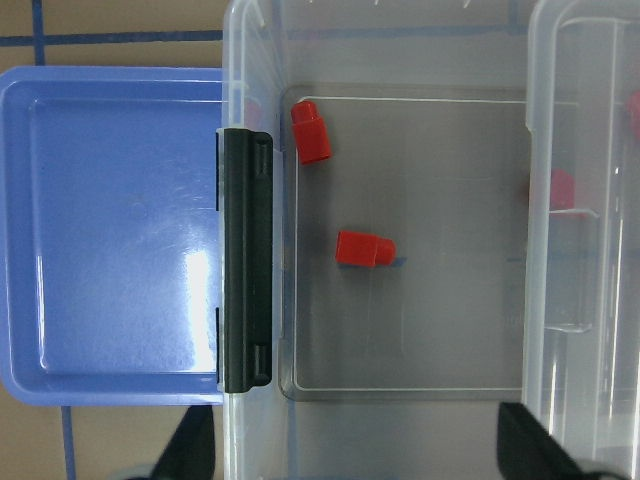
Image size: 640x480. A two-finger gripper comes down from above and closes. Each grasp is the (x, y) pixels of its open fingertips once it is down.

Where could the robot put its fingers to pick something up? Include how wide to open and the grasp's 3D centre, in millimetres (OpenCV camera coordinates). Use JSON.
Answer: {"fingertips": [[360, 272], [368, 222]], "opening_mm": 52, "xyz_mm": [41, 9, 475]}

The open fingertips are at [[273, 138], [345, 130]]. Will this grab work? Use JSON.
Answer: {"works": false, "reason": "blocked"}

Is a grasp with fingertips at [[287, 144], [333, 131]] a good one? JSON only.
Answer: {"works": true}

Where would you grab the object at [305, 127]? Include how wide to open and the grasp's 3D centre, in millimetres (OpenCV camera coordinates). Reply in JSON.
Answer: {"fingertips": [[283, 140], [335, 128]], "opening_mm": 53, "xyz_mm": [-15, -105, 465]}

